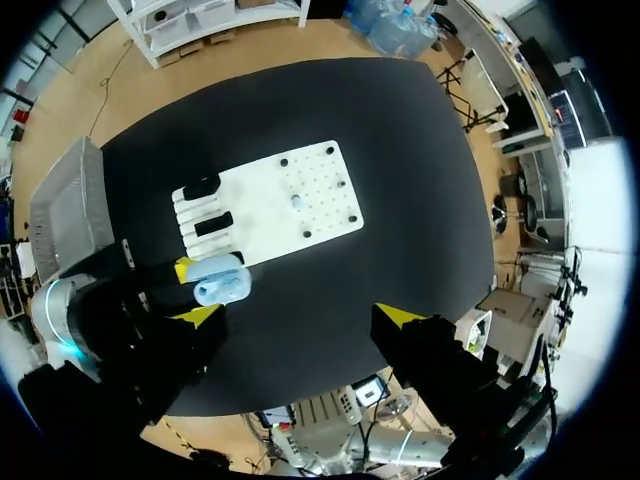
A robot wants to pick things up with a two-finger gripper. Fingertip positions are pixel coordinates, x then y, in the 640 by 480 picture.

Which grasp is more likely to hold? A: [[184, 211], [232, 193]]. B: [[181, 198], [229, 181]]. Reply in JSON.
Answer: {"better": "B", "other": "slips"}

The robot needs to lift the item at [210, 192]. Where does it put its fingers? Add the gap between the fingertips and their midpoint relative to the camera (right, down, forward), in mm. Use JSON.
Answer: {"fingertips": [[202, 175], [208, 204]], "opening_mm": 48, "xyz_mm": [-161, -69, 302]}

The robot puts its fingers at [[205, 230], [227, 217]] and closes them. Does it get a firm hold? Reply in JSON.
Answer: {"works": false, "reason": "too_narrow"}

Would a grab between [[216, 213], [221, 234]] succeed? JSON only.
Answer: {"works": true}

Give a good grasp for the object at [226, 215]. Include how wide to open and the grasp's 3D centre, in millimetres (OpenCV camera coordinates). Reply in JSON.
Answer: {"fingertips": [[212, 211], [220, 237]], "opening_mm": 42, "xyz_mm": [-140, -14, 308]}

